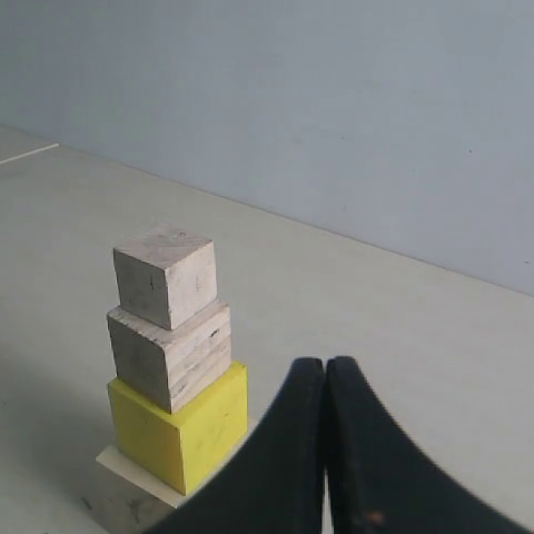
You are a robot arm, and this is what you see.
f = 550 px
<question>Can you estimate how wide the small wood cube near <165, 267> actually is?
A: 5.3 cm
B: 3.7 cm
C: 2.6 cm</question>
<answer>A</answer>
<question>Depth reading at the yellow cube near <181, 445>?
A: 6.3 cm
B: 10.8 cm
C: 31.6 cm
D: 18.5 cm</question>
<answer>C</answer>
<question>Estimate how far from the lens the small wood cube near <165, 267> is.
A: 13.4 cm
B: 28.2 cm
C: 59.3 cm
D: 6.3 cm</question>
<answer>B</answer>
